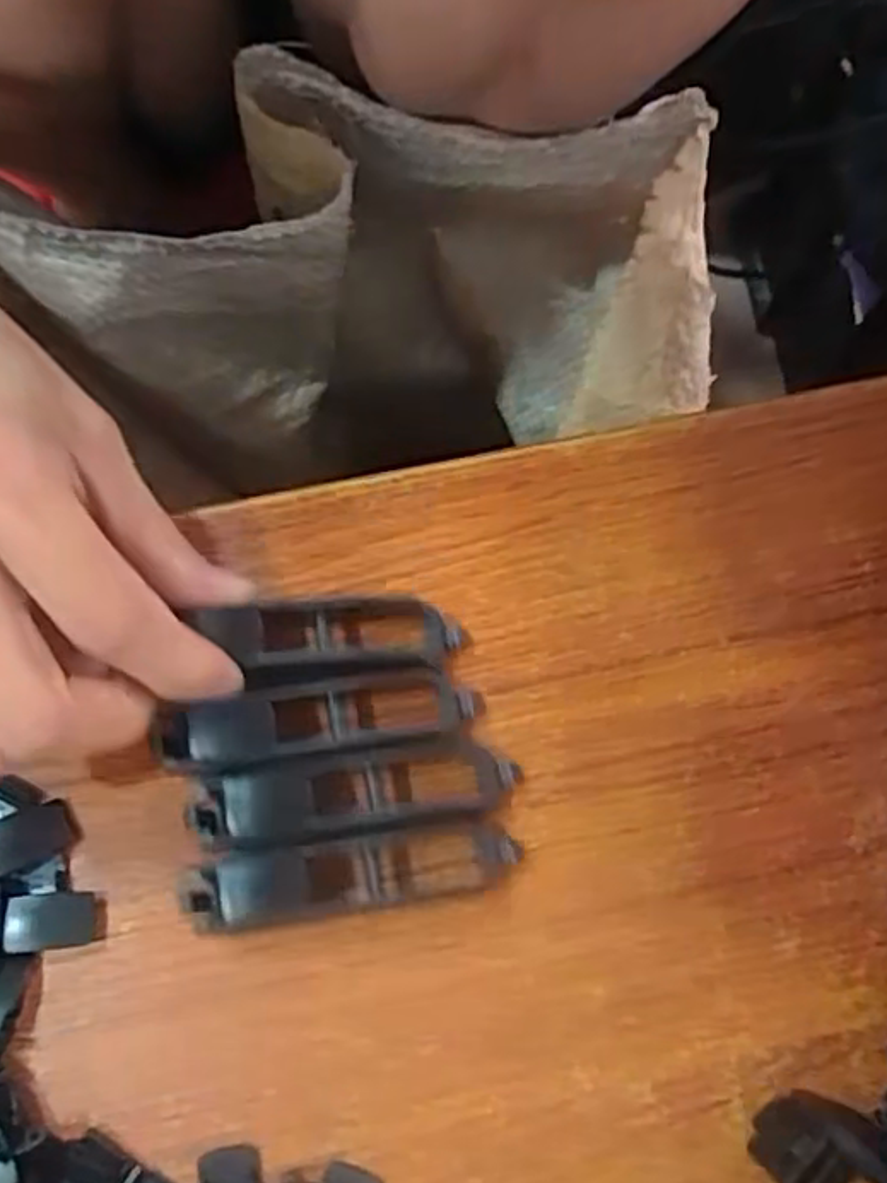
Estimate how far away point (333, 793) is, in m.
0.23
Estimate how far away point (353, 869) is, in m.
0.22
